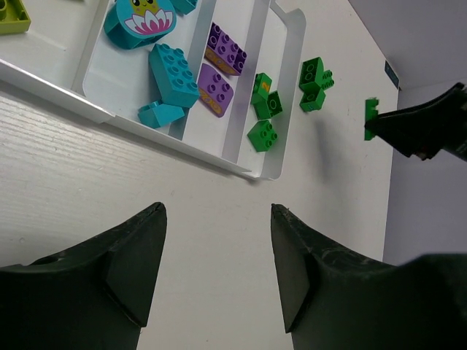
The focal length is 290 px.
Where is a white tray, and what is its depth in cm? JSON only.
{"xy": [66, 61], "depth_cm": 24.7}
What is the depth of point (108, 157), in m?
0.274
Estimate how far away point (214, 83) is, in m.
0.331
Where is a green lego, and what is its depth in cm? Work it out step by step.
Location: (263, 136)
Opposite edges: (256, 124), (269, 148)
Apparent span = √((269 − 256)² + (148 − 124)²) = 27 px
Real span ≈ 3.9 cm
Distance from the camera = focal length × real span / apparent span = 290 × 3.9 / 27 = 41.9 cm
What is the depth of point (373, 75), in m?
0.696
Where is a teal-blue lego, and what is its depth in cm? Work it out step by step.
Location: (174, 76)
Opposite edges: (163, 44), (184, 106)
Apparent span = √((184 − 163)² + (106 − 44)²) = 65 px
Real span ≈ 6.5 cm
Distance from the camera = focal length × real span / apparent span = 290 × 6.5 / 65 = 29.0 cm
